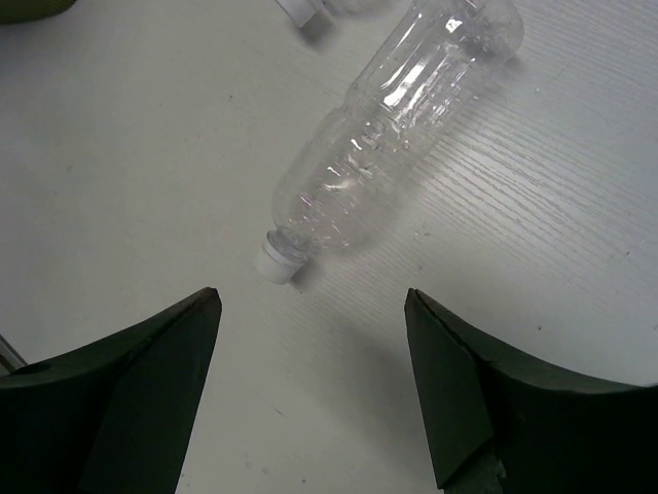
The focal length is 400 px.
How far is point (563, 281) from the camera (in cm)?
24.3
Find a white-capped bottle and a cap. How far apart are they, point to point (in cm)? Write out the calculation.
White-capped bottle: pixel (448, 45), depth: about 25.6 cm
Cap: pixel (272, 265), depth: about 26.5 cm
Offset across the image: about 18.1 cm
Depth offset = 26.5 - 25.6 = 0.9 cm
Total distance = sqrt(offset across the image^2 + depth offset^2) = sqrt(18.1^2 + 0.9^2) = 18.1 cm
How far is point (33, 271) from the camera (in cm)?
40.8
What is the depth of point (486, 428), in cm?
7.5
